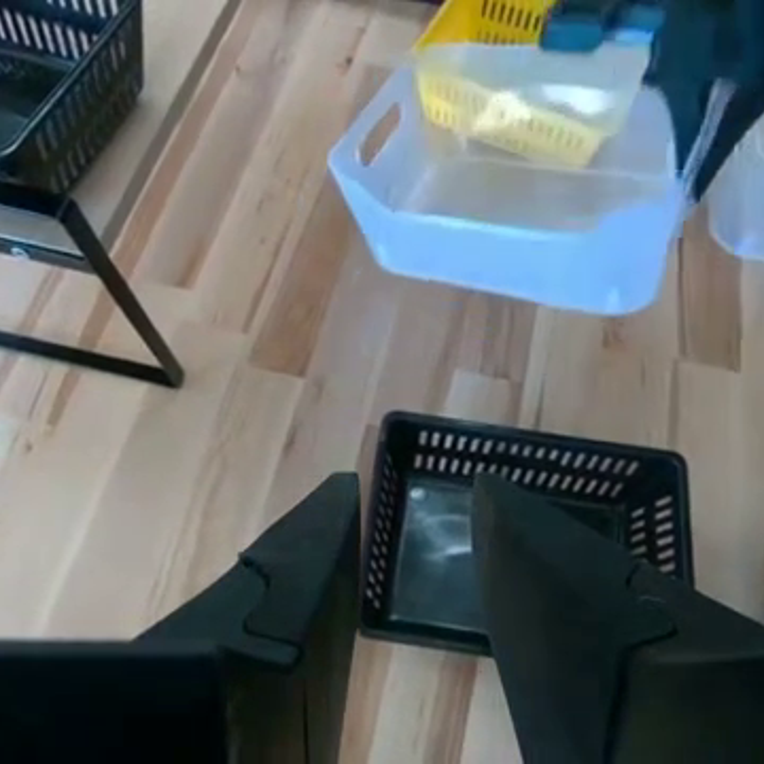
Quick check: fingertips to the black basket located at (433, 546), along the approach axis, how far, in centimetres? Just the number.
22.9
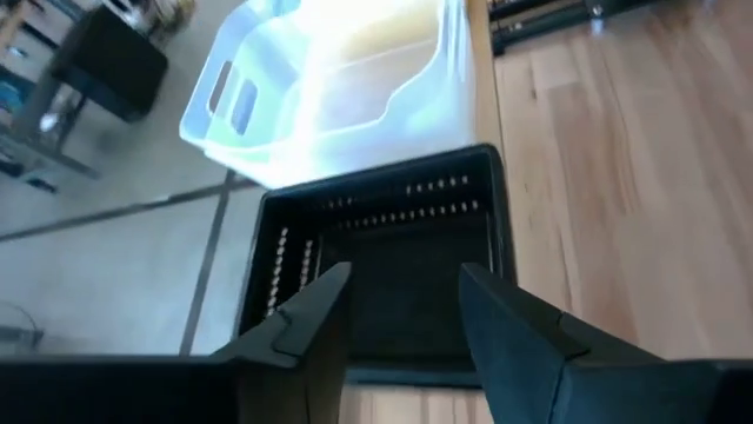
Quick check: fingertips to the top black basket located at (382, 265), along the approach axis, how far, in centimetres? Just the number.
13.8
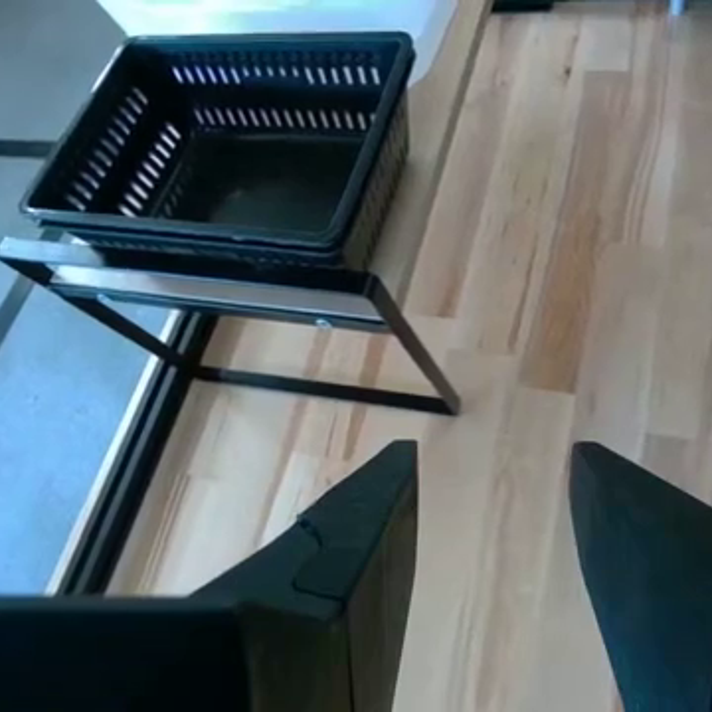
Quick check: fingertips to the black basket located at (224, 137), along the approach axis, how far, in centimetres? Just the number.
27.2
